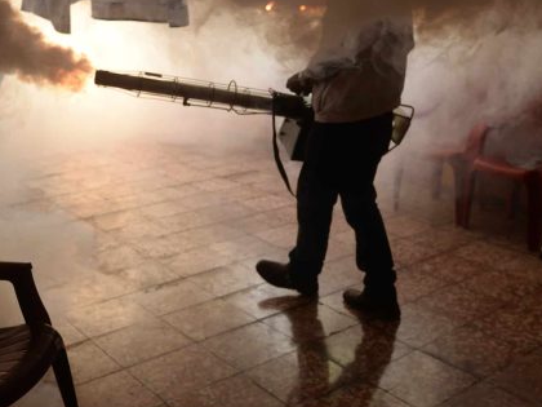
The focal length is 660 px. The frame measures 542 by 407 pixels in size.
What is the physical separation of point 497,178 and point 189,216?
8.77 feet

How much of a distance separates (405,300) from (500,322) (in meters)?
0.57

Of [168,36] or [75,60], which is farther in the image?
[168,36]

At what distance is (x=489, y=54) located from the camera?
487 cm

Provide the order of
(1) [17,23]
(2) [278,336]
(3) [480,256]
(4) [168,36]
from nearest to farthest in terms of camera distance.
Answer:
(1) [17,23] < (2) [278,336] < (3) [480,256] < (4) [168,36]

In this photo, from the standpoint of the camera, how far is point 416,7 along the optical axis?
2.73 meters

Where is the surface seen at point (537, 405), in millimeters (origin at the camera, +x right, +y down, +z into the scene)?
(1180, 892, 2875)

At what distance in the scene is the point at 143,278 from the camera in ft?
14.0

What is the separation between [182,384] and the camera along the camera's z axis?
123 inches

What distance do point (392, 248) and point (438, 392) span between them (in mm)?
1828

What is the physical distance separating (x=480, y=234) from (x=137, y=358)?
2.86m

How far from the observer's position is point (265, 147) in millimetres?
7559

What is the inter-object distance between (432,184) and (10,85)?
13.5 feet

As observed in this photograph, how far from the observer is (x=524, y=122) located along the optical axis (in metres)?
5.04

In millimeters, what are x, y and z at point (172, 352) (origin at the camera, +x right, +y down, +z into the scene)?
(-486, 739, 3395)

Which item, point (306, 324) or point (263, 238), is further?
point (263, 238)

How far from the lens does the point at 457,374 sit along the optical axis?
314 cm

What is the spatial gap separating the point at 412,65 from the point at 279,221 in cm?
165

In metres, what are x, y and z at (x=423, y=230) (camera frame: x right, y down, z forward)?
(1.19, 0.21, 5.09)

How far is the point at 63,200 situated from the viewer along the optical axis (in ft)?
19.2

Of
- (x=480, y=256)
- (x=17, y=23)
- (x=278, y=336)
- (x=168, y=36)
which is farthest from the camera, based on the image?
(x=168, y=36)

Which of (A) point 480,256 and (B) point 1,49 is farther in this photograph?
(A) point 480,256

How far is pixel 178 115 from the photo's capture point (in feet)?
26.9
